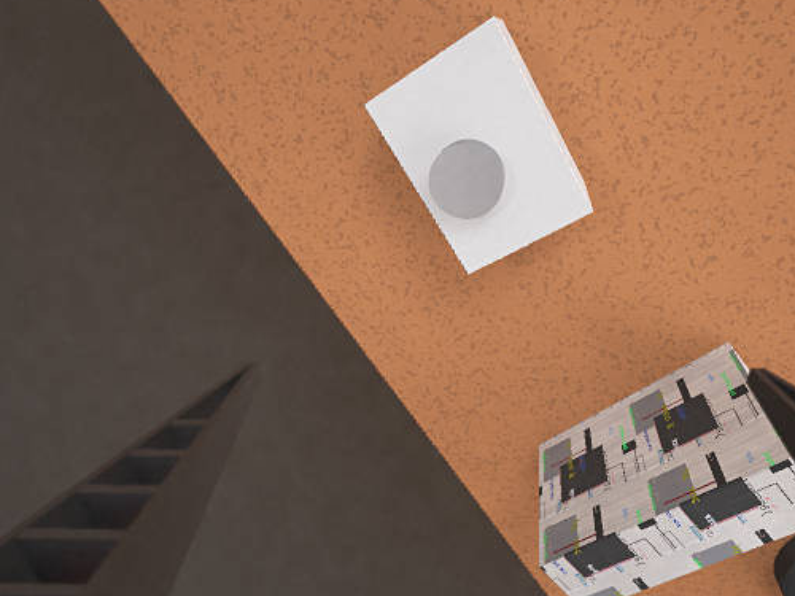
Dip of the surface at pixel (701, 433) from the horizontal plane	90°
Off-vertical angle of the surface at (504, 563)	0°
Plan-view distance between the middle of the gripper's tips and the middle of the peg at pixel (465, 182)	1 in
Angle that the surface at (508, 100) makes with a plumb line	90°
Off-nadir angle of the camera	29°
